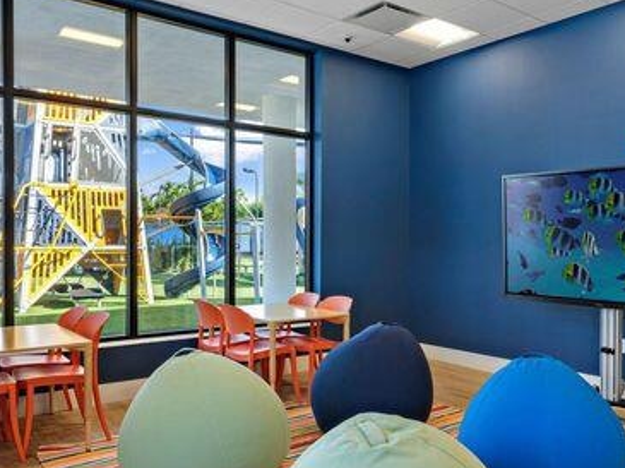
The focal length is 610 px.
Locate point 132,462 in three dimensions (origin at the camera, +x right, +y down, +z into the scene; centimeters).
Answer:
(-87, 112, 312)

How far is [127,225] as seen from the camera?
5563mm

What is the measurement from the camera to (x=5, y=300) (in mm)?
5089

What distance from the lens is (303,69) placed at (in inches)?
260

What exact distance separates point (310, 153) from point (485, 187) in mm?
1869

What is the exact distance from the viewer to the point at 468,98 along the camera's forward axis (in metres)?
6.29

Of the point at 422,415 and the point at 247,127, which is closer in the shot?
the point at 422,415

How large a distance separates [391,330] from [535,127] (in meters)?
2.80

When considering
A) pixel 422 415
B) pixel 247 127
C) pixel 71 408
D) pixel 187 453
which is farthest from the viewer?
pixel 247 127

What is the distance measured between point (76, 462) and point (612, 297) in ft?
12.1

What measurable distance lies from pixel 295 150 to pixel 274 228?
0.86m

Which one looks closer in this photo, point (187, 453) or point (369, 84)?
point (187, 453)

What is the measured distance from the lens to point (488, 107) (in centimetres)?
606

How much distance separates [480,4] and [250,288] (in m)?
3.37

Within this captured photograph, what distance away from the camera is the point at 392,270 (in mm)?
6899

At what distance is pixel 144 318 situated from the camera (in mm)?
5617

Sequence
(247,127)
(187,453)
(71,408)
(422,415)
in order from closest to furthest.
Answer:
(187,453)
(422,415)
(71,408)
(247,127)

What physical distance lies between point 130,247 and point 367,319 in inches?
101

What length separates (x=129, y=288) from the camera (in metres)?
5.55

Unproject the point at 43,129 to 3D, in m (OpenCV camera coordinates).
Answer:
(-2.10, -0.82, 5.29)

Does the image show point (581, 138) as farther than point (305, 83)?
No

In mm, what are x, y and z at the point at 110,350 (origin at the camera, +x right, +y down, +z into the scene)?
(-1639, 971, 5313)

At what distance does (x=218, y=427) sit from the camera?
9.93 feet
